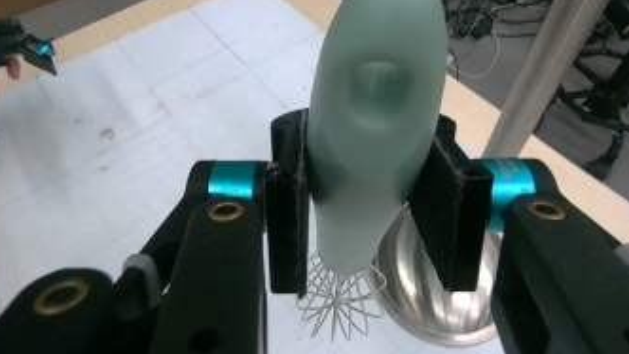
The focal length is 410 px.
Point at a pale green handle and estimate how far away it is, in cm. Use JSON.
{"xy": [379, 82], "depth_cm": 7.6}
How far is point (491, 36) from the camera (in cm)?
162.8
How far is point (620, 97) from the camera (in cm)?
120.3
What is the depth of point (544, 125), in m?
1.334
